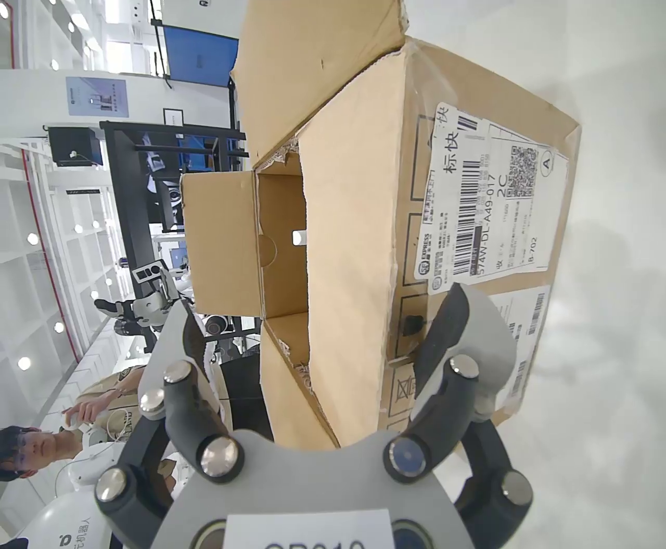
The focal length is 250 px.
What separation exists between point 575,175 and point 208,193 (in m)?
0.431

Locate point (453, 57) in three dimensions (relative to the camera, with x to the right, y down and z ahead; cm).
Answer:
(5.0, -8.6, 9.3)

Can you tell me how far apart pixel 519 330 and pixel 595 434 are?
0.095 metres

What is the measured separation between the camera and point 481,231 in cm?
12.6

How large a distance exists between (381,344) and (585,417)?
0.183 meters

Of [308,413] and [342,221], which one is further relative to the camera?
[308,413]

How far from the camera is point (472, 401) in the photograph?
2.53 inches

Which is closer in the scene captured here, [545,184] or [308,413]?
[545,184]

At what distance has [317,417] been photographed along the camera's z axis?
0.734 ft

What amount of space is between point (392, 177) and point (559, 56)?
0.609ft

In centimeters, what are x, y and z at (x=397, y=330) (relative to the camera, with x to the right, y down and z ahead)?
(3.3, 2.7, 12.0)

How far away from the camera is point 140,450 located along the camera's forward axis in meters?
0.069

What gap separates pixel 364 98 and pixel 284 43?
10.7 centimetres

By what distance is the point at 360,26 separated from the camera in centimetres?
9.9

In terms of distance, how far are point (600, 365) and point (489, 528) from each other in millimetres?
180

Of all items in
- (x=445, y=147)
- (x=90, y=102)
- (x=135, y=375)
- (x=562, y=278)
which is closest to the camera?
(x=445, y=147)

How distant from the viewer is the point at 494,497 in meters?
0.060

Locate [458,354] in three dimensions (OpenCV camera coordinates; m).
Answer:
(0.038, 0.024, 0.072)

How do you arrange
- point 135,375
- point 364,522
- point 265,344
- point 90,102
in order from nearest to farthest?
point 364,522 → point 265,344 → point 135,375 → point 90,102

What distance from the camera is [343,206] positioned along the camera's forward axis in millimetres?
134

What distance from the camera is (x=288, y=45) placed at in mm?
156

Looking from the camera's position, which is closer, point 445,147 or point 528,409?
point 445,147

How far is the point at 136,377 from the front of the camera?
0.986 meters
